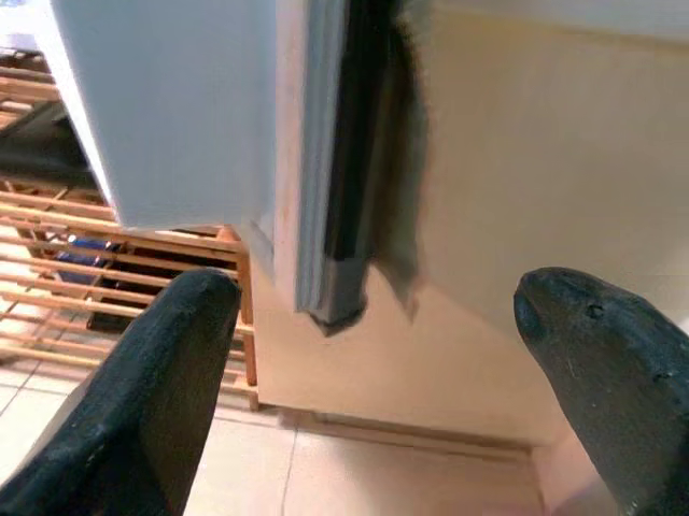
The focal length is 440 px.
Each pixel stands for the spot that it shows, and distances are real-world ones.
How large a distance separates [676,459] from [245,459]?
2.783 ft

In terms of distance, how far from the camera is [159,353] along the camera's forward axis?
0.215ft

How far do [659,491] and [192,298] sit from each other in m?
0.081

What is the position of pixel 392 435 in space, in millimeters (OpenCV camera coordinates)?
(92, 369, 849)

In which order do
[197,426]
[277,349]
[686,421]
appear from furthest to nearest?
[277,349], [197,426], [686,421]

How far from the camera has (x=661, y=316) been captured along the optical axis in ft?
0.232

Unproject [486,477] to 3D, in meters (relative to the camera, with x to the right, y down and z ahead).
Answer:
(0.269, 0.439, 0.822)

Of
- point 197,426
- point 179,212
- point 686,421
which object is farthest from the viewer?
point 179,212

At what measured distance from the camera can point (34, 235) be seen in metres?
0.737

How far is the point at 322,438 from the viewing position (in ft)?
2.730

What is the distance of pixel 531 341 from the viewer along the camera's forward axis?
96mm

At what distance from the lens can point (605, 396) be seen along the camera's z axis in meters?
0.073

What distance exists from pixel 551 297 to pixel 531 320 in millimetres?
11

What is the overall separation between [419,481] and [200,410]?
2.788 ft

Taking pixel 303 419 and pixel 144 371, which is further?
pixel 303 419

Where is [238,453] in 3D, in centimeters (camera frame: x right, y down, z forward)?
(-19.9, 38.0, 79.9)

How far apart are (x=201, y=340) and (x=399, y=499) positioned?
33.15 inches

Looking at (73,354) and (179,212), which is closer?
(179,212)

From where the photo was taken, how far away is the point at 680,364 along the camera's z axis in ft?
0.200

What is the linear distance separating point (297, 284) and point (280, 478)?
2.191 feet

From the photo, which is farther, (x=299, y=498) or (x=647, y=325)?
(x=299, y=498)

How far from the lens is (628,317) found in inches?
2.74

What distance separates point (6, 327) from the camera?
0.893 m
